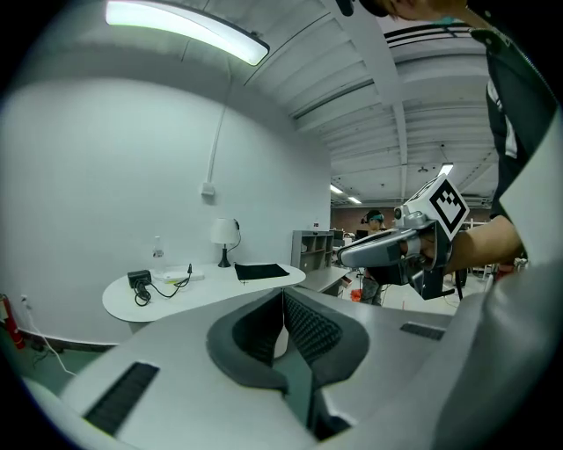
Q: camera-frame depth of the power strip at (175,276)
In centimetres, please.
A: About 58.3 centimetres.
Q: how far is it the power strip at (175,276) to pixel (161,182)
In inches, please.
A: About 25.0 inches.
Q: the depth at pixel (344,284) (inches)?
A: About 68.7 inches.
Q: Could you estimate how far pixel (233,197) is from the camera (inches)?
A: About 42.8 inches.
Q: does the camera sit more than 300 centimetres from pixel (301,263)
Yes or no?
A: No.
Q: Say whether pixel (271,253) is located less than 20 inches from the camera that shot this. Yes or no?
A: No.
